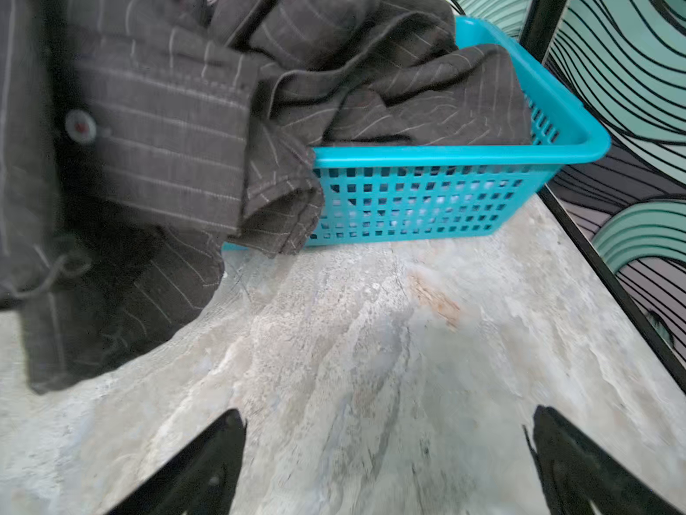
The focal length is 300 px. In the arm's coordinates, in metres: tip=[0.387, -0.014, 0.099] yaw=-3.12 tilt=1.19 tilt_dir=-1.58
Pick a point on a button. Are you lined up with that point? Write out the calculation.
Button: at (79, 124)
Going straight down, the gripper lands at: (370, 470)
Gap right in the picture ≈ -0.110 m
Gap up in the picture ≈ 0.079 m
Picture right, in the arm's axes = (cos(yaw), sin(yaw)) = (cos(-3.12), sin(-3.12)) = (-1.000, -0.022)
Picture up, in the arm's axes = (-sin(yaw), cos(yaw)) = (0.022, -1.000)
Move = gap right · picture right + gap up · picture up = -0.110 · (-1.000, -0.022) + 0.079 · (0.022, -1.000) = (0.112, -0.077) m
New position = tip + move = (0.387, -0.014) + (0.112, -0.077) = (0.499, -0.091) m
Distance to move = √(0.112² + (-0.077)²) = 0.136 m
Lined up (within 0.02 m)? 0.136 ≥ 0.02, so no
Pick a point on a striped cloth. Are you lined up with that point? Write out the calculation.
Striped cloth: at (137, 136)
Going straight down, the gripper lands at: (370, 470)
Gap right in the picture ≈ -0.094 m
Gap up in the picture ≈ 0.080 m
Picture right, in the arm's axes = (cos(yaw), sin(yaw)) = (cos(-3.12), sin(-3.12)) = (-1.000, -0.022)
Picture up, in the arm's axes = (-sin(yaw), cos(yaw)) = (0.022, -1.000)
Move = gap right · picture right + gap up · picture up = -0.094 · (-1.000, -0.022) + 0.080 · (0.022, -1.000) = (0.096, -0.078) m
New position = tip + move = (0.387, -0.014) + (0.096, -0.078) = (0.483, -0.092) m
Distance to move = √(0.096² + (-0.078)²) = 0.124 m
Lined up (within 0.02 m)? 0.124 ≥ 0.02, so no
